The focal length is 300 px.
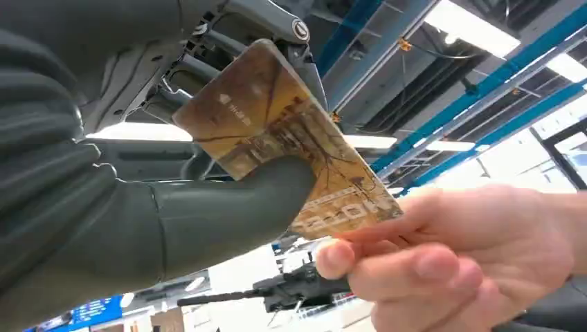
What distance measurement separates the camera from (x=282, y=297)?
1.453 feet

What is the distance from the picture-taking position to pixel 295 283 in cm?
42.2

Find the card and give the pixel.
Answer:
(291, 145)
